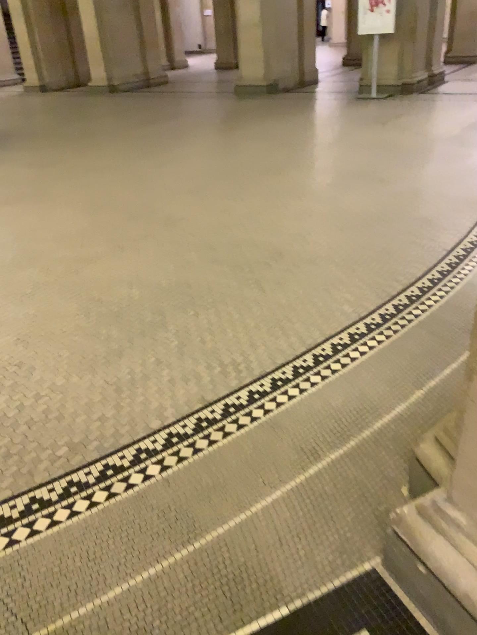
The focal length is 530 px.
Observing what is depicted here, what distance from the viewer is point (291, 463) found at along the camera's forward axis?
5.76ft

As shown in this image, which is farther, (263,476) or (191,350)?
(191,350)

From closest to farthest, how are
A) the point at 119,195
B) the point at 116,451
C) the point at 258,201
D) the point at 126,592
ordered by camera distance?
the point at 126,592
the point at 116,451
the point at 258,201
the point at 119,195

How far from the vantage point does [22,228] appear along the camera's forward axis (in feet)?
13.6

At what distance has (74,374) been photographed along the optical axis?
231 centimetres

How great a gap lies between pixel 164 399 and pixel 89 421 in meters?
0.30

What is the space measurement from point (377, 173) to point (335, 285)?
7.45 feet

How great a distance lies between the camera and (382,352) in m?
2.29

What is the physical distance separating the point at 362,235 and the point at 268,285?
93 centimetres

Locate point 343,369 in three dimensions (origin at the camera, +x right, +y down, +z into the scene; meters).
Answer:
(0.44, 0.25, 2.20)

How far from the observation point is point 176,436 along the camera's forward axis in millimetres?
1907

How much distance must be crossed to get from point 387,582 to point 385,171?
407 centimetres

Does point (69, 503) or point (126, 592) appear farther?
point (69, 503)

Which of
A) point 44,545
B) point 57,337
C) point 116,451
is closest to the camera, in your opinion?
point 44,545

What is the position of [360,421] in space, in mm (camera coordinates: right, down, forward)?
(447, 405, 1915)

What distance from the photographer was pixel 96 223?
4.11 meters

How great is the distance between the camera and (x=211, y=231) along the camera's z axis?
3.80 metres

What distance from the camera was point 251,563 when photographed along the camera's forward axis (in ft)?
4.72

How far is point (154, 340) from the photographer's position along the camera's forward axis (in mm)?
2516

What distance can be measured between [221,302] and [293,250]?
795 mm

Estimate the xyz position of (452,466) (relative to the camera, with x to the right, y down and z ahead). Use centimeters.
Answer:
(56, 41, 137)

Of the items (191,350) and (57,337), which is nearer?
(191,350)

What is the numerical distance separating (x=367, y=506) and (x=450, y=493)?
0.36 m
